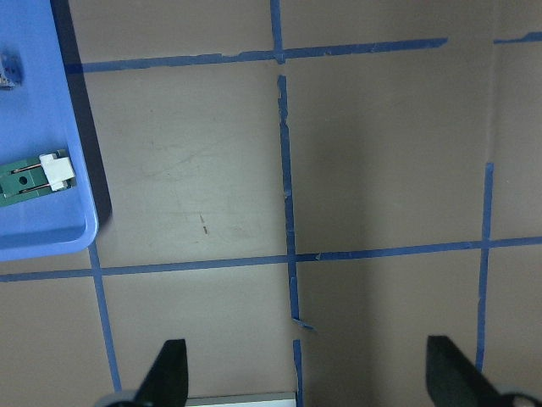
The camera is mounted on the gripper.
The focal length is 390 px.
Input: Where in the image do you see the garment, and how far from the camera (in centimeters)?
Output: The camera can't see the garment from here.
Input: Say the depth of pixel (x=130, y=47).
Output: 42.7 centimetres.
Input: Work out how far pixel (x=235, y=157) is from the camera's viewpoint.
Output: 45.6 centimetres.
